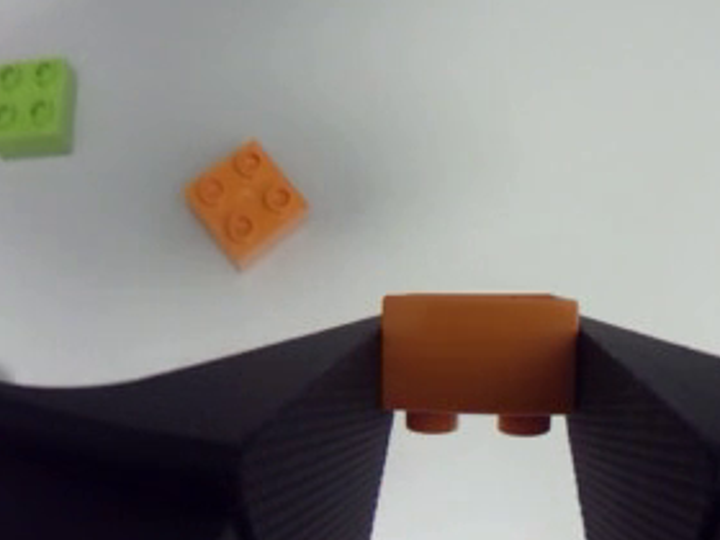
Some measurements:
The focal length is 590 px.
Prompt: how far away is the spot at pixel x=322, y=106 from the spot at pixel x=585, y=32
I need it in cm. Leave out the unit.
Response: 14.2

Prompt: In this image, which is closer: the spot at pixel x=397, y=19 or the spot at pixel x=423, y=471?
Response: spot at pixel x=423, y=471

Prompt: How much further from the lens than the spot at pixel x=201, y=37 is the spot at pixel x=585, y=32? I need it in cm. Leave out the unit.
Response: 3.6

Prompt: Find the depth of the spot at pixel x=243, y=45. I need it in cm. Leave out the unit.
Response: 22.7

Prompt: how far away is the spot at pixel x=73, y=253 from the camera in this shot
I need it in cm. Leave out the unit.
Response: 19.8

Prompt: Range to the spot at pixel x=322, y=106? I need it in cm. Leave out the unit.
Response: 22.6

